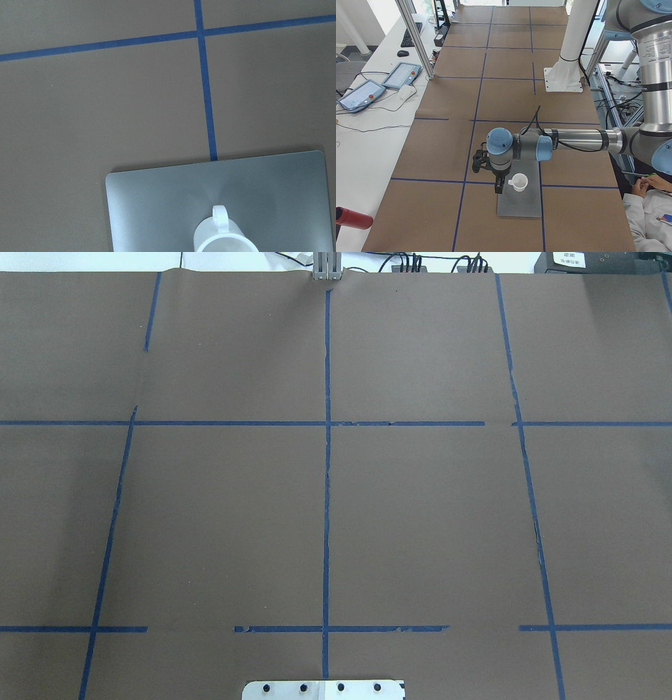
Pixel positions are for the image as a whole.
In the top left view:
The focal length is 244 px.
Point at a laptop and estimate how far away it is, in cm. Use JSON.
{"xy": [157, 210], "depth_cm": 33.8}
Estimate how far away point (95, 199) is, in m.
0.349
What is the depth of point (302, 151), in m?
0.339
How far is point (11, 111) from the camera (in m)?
0.350
